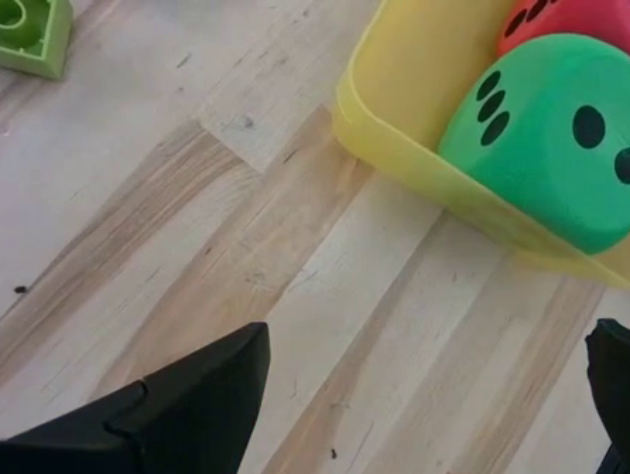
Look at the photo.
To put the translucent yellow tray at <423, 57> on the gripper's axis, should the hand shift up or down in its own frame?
Up.
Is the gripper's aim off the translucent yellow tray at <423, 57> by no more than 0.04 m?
No.
